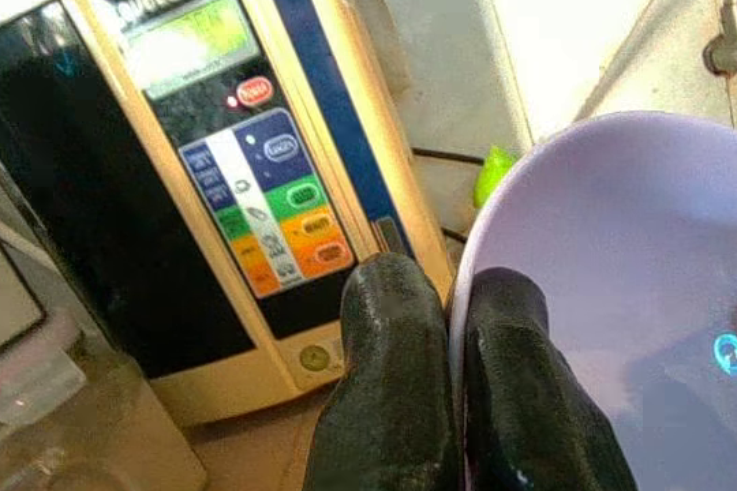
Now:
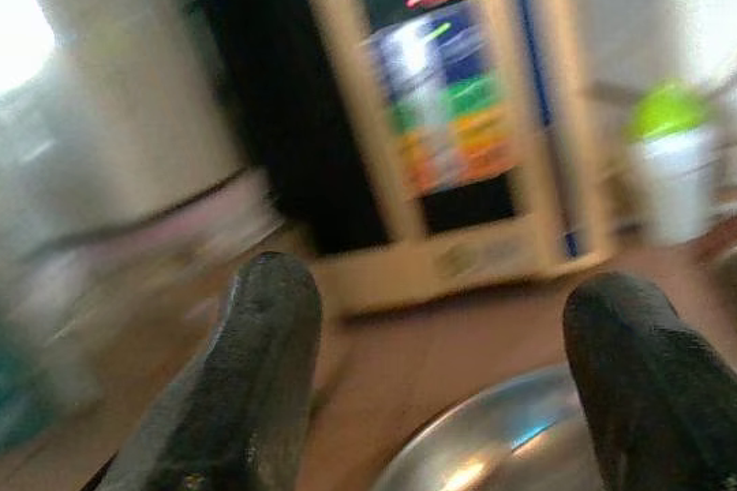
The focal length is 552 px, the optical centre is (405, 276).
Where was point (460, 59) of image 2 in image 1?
[275, 166]
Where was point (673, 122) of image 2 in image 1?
hidden
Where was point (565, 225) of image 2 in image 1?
hidden
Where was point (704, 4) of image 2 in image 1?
[525, 71]
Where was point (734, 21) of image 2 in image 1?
[554, 84]
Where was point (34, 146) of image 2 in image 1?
out of view
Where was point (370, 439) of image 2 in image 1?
out of view
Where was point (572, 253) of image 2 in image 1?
hidden
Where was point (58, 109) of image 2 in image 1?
out of view
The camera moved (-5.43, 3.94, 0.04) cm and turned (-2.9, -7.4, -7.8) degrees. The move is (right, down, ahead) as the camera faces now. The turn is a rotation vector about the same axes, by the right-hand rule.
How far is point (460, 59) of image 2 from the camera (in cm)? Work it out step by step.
In image 1: (275, 166)
Lens distortion: small
Without the rotation = (275, 166) rotated by (2.9, 7.4, 7.8) degrees = (365, 127)
Parallax in x = 365 - 460 = -95 px
Pixels from centre = 365 - 405 = -40 px
Depth = (focal length * move right - pixels from centre * move ahead) / parallax = (552 * (-5.43) - (-40) * 0.04) / (-95) = (-2997.36 - (-1.6)) / (-95) = -2995.76 / (-95) = 31.5 cm
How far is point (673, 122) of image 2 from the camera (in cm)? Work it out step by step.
In image 1: hidden, so can't triangulate
Depth by eye ~ 36.8 cm
